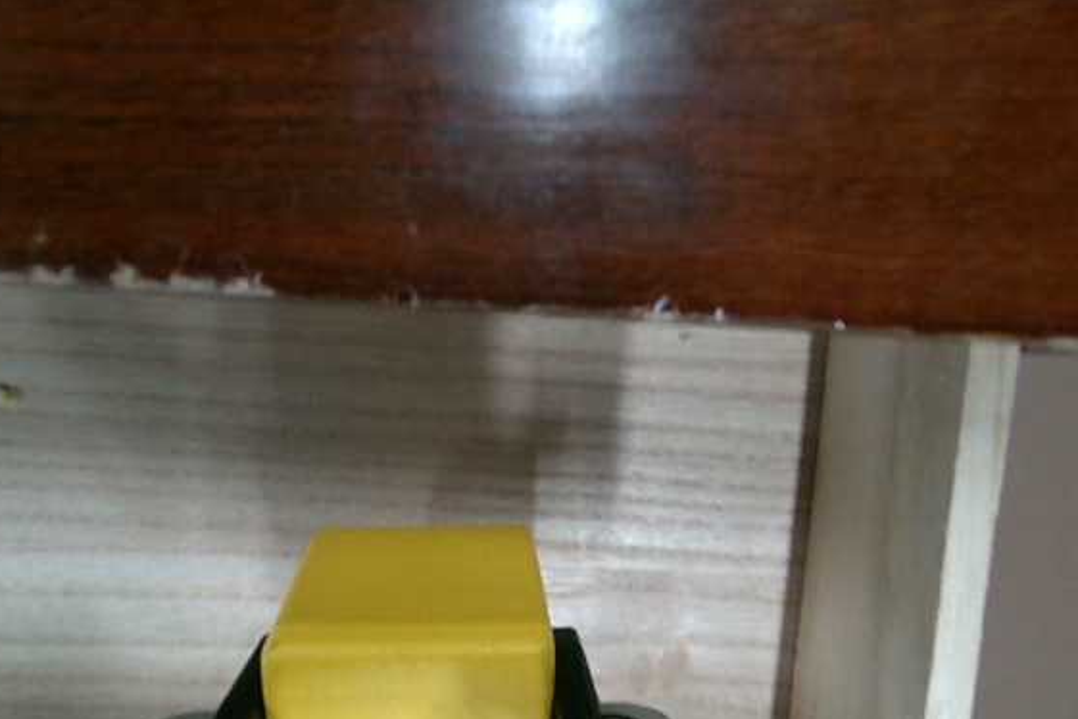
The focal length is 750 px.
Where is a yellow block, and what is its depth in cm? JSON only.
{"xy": [410, 646], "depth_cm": 12.5}
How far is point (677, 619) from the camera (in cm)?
18.9
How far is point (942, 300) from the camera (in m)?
0.10
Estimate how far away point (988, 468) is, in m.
0.13
